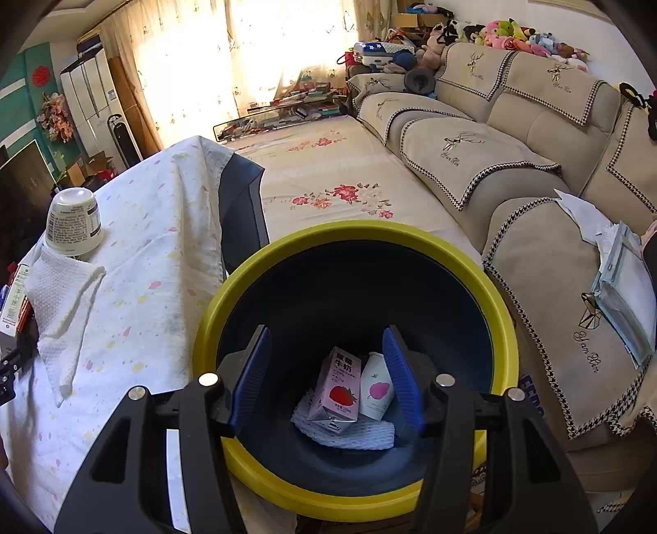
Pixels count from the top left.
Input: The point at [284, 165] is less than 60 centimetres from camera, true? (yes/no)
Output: no
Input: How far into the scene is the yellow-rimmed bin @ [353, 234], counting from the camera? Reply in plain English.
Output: Roughly 22.8 centimetres from the viewpoint.
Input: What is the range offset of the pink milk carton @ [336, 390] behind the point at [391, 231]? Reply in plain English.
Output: About 6.2 centimetres.
